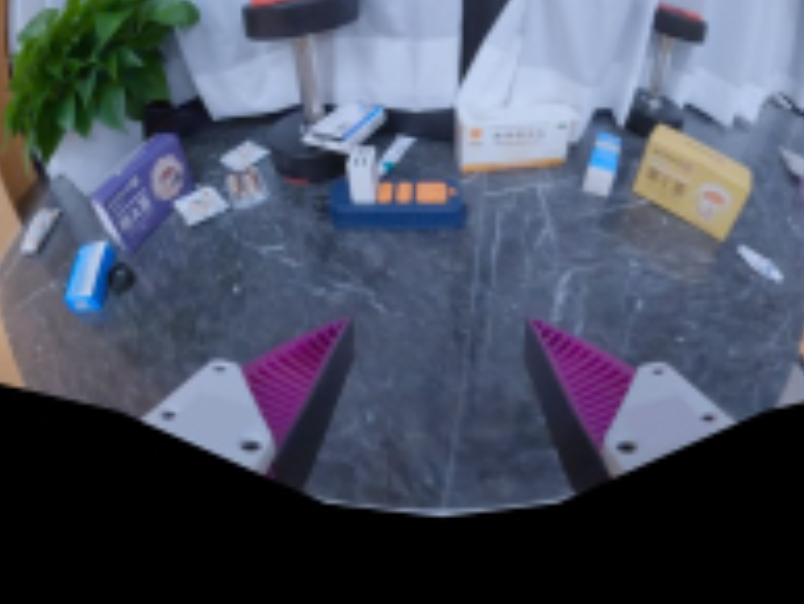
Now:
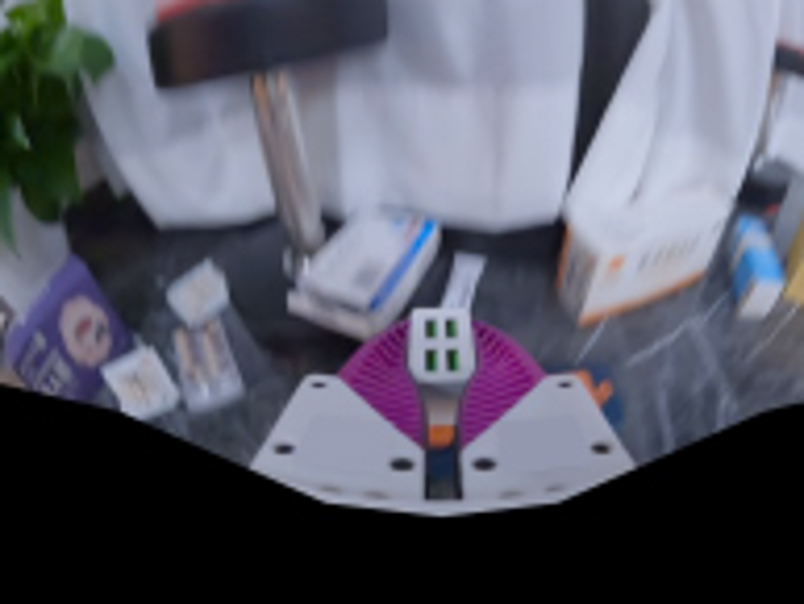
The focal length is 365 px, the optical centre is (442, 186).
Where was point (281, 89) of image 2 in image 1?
[306, 38]
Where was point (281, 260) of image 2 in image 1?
[298, 129]
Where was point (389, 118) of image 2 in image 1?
[362, 53]
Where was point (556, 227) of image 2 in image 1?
[448, 114]
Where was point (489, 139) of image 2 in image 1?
[411, 64]
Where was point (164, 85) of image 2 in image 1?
[254, 36]
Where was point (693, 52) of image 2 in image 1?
[545, 16]
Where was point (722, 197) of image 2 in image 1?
[576, 111]
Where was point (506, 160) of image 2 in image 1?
[418, 75]
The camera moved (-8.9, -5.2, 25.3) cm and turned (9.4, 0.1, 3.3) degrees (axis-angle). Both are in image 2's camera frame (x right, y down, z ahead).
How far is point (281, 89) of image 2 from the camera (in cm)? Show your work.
In image 1: (306, 38)
Lens distortion: too large to triangulate
Depth: about 21.6 cm
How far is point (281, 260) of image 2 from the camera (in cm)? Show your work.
In image 1: (298, 129)
Lens distortion: too large to triangulate
Depth: about 28.6 cm
